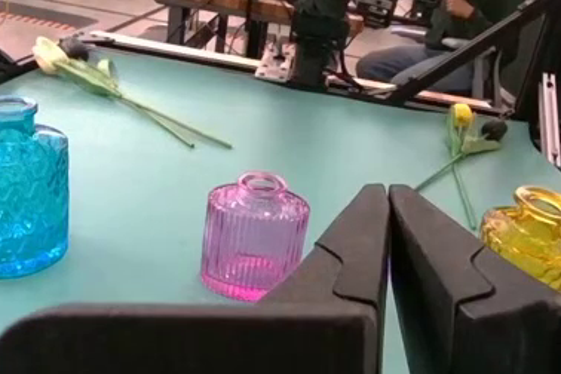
Query: Need the vertical delta between the gripper's pointing axis and the purple vase located at (257, 215) in end-effector coordinates. (Unit: inches) Leave out the unit. Count up as positive.
Result: -4.2
Query: How far in front of the tool tip does the blue vase located at (9, 152) sit along the approach axis, ignoring sideways offset? (Unit: inches) Leave out the unit.
Result: 6.8
Query: Along the gripper's pointing direction, how far is the fingertip plane from the purple vase located at (257, 215)? (Unit: inches) Leave out the unit.
Result: 7.0
